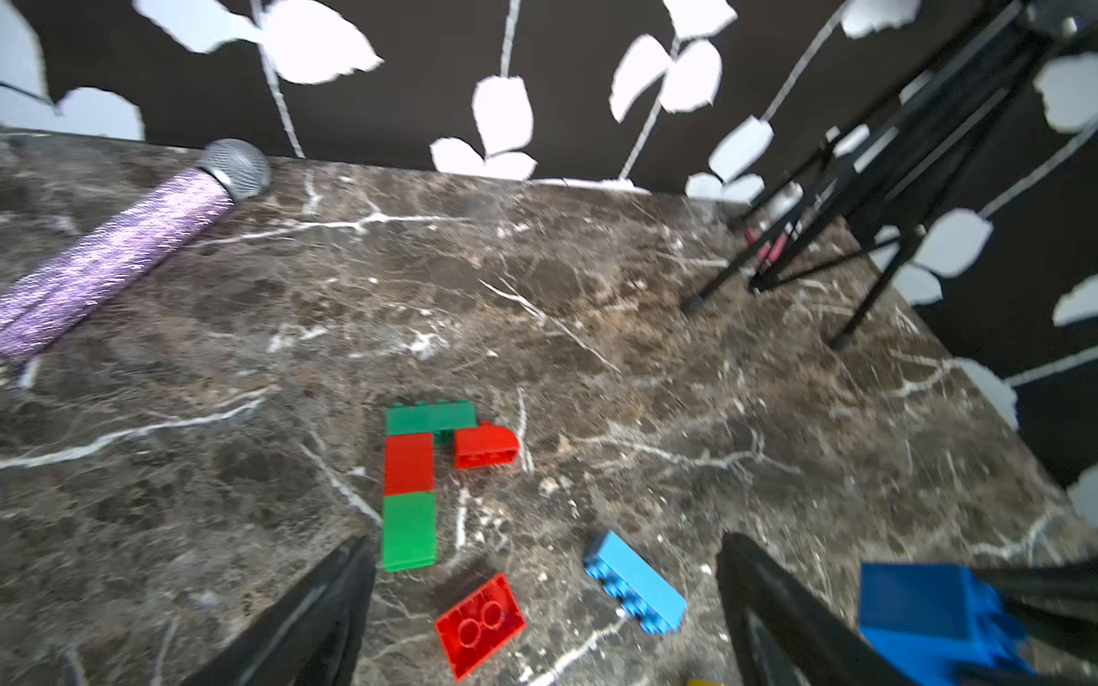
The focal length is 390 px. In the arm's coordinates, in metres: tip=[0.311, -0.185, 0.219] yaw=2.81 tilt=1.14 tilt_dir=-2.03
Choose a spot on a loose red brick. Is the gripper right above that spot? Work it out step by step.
Loose red brick: pixel (481, 624)
Where the gripper would land: (463, 610)
Error right in the image ≈ 0.012 m
Error up in the image ≈ -0.007 m
Image right, in the arm's axes = (cos(yaw), sin(yaw)) = (cos(2.81), sin(2.81)) = (-0.946, 0.326)
Image up, in the arm's axes = (-sin(yaw), cos(yaw)) = (-0.326, -0.946)
Move = error right · image right + error up · image up = 0.012 · (-0.946, 0.326) + (-0.007) · (-0.326, -0.946) = (-0.009, 0.011) m
Goal = tip + move = (0.311, -0.185) + (-0.009, 0.011) = (0.302, -0.174) m
Length of the move = √((-0.009)² + 0.011²) = 0.014 m
Lined up (within 0.02 m)? 0.014 < 0.02, so yes
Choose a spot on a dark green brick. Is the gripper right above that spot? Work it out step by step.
Dark green brick: pixel (430, 415)
Where the gripper would land: (463, 610)
Error right in the image ≈ -0.039 m
Error up in the image ≈ 0.111 m
Image right, in the arm's axes = (cos(yaw), sin(yaw)) = (cos(2.81), sin(2.81)) = (-0.946, 0.326)
Image up, in the arm's axes = (-sin(yaw), cos(yaw)) = (-0.326, -0.946)
Move = error right · image right + error up · image up = -0.039 · (-0.946, 0.326) + 0.111 · (-0.326, -0.946) = (0.001, -0.118) m
Goal = tip + move = (0.311, -0.185) + (0.001, -0.118) = (0.312, -0.303) m
Length of the move = √(0.001² + (-0.118)²) = 0.118 m
Lined up (within 0.02 m)? 0.118 ≥ 0.02, so no
